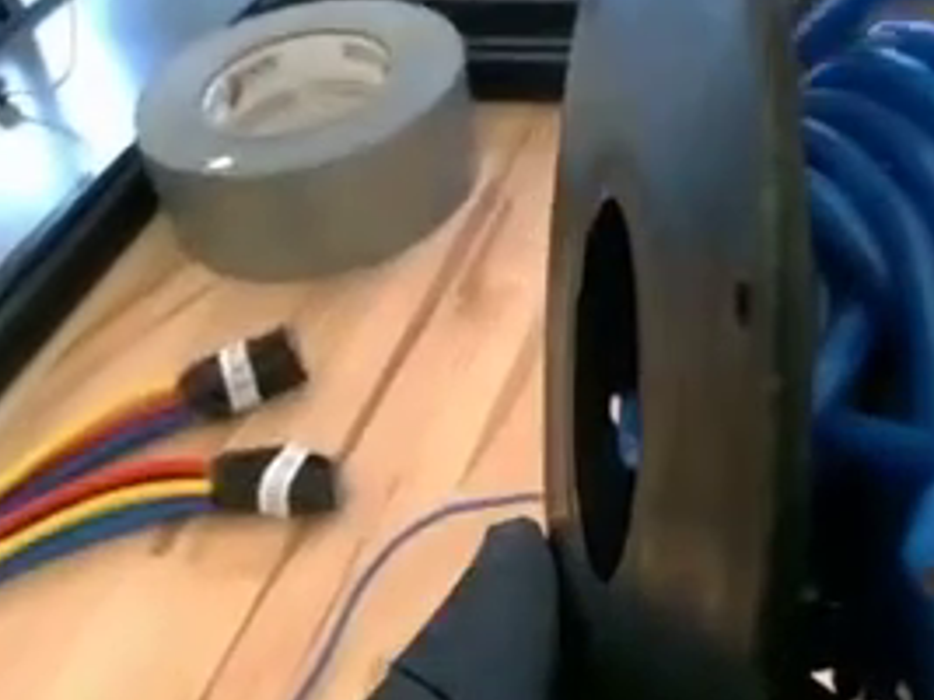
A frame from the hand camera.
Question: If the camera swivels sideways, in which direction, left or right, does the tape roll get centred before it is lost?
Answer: left

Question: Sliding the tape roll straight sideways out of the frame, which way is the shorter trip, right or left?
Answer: left

